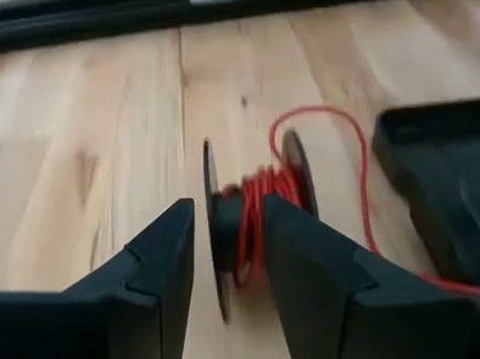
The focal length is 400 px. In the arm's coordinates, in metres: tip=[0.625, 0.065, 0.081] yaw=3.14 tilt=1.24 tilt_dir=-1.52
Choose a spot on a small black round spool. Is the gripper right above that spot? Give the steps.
Small black round spool: pixel (224, 206)
Where the gripper would land: (252, 331)
Offset right in the image ≈ -0.003 m
Offset up in the image ≈ 0.020 m
Image right, in the arm's axes = (cos(yaw), sin(yaw)) = (cos(3.14), sin(3.14)) = (-1.000, 0.002)
Image up, in the arm's axes = (-sin(yaw), cos(yaw)) = (-0.002, -1.000)
Move = offset right * image right + offset up * image up = -0.003 * (-1.000, 0.002) + 0.020 * (-0.002, -1.000) = (0.003, -0.020) m
New position = tip + move = (0.625, 0.065) + (0.003, -0.020) = (0.628, 0.045) m
Distance to move = sqrt(0.003^2 + (-0.020)^2) = 0.02022 m
Lined up (within 0.02 m)? 0.02022 >= 0.02, so no
